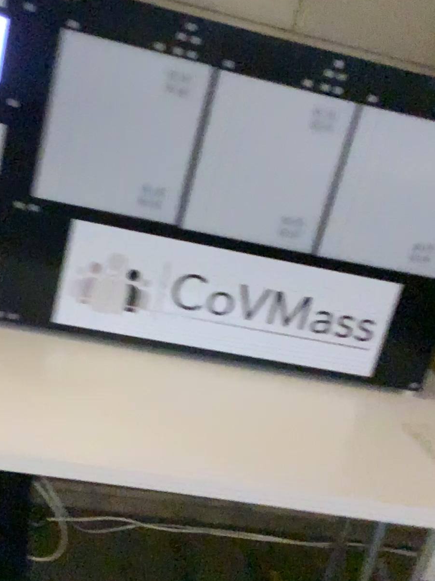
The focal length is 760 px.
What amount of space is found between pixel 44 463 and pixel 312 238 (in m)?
0.55

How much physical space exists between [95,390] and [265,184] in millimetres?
401

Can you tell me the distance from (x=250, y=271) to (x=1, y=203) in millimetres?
393

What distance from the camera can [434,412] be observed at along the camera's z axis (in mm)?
1325

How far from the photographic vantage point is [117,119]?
109 cm

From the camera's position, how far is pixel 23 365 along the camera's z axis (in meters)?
1.06

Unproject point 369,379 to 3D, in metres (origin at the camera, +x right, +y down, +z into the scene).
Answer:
(0.26, 0.15, 1.35)

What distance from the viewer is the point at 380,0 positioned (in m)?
1.93

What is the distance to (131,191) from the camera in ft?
3.72

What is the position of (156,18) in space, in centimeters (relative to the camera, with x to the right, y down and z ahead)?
(-8, -38, 104)

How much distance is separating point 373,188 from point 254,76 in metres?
0.26

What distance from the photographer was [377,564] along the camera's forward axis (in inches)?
75.1

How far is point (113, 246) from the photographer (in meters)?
1.15

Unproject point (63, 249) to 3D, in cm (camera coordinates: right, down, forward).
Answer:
(-23, -6, 114)

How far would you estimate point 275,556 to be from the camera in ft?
6.55

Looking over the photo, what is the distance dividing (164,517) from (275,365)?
2.84 feet

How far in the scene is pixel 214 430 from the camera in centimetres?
103
